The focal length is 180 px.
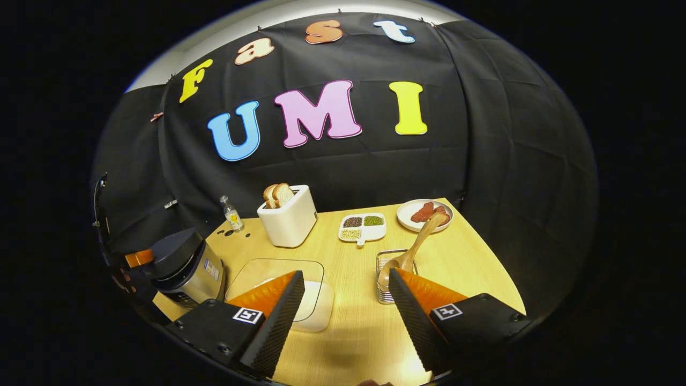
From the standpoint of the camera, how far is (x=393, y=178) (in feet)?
2.669

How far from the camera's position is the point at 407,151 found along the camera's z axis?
2.497 ft

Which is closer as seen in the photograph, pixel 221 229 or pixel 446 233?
pixel 446 233

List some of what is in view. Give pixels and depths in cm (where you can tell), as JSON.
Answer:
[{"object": "wooden spoon", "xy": [416, 249], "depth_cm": 28.9}, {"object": "wooden table", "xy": [353, 332]}]

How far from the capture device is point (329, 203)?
86.2 cm

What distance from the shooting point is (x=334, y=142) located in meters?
0.747

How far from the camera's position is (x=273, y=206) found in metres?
0.530

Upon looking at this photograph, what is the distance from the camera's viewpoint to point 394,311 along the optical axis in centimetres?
26.4

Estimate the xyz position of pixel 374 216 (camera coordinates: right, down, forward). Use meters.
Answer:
(0.114, 0.084, 0.642)

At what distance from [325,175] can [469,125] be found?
34.19 inches

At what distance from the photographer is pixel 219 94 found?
599 mm

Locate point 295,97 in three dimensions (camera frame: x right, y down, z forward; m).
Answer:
(-0.230, -0.532, 0.659)

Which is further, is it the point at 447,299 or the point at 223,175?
the point at 223,175

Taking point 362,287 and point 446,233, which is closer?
point 362,287

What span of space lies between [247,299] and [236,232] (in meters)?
0.792

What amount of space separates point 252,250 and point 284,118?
67.2 cm

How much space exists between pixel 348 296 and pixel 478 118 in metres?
1.052

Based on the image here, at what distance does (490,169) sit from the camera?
2.099ft
